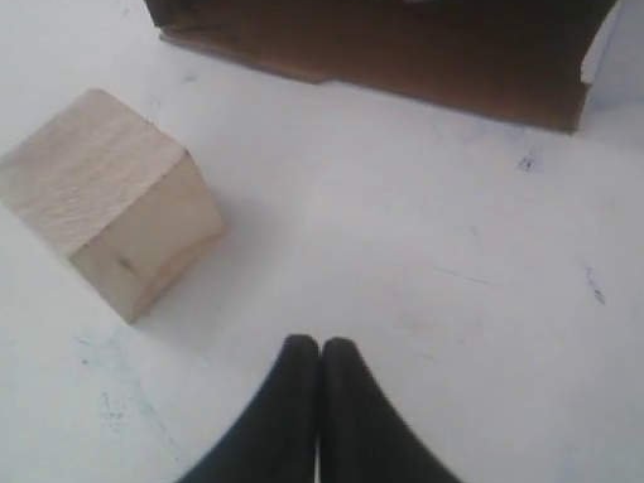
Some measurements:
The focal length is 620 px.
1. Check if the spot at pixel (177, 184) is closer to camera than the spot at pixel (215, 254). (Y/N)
Y
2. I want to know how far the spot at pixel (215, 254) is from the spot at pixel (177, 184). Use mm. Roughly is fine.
51
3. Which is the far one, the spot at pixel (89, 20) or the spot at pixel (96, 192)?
spot at pixel (89, 20)
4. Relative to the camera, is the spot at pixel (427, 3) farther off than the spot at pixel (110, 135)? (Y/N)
Y
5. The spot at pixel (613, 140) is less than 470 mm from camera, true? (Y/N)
Y
